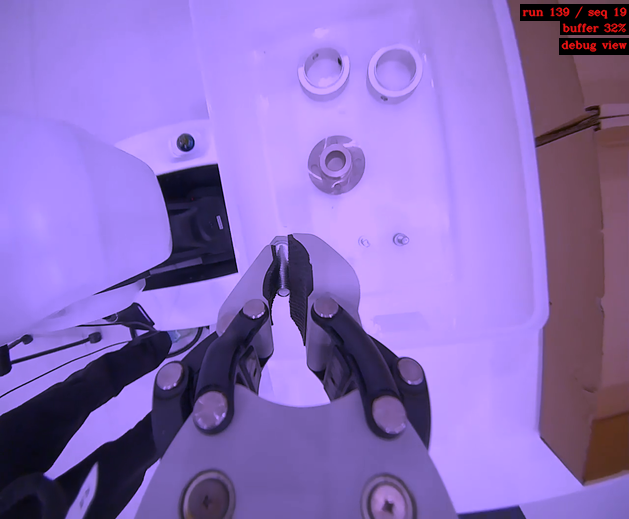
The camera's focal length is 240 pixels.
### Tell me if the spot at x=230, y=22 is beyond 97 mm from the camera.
yes

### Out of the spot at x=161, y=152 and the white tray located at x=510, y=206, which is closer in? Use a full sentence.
Between the spot at x=161, y=152 and the white tray located at x=510, y=206, the one closer to the camera is the white tray located at x=510, y=206.

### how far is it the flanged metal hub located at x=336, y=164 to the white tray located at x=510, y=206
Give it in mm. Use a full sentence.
The segment joining the flanged metal hub located at x=336, y=164 and the white tray located at x=510, y=206 has a length of 177 mm.

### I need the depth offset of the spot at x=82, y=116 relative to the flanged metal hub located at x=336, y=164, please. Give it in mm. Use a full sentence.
The front-to-back separation from the flanged metal hub located at x=336, y=164 back to the spot at x=82, y=116 is 777 mm.

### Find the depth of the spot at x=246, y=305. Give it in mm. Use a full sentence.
The camera is separated from the spot at x=246, y=305 by 87 mm.

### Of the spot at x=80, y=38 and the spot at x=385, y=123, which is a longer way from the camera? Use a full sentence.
Of the pair the spot at x=80, y=38 and the spot at x=385, y=123, the one farther out is the spot at x=80, y=38.

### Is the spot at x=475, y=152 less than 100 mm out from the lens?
no

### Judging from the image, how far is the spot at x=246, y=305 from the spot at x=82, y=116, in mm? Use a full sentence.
Measured point to point, the spot at x=246, y=305 and the spot at x=82, y=116 are 1458 mm apart.

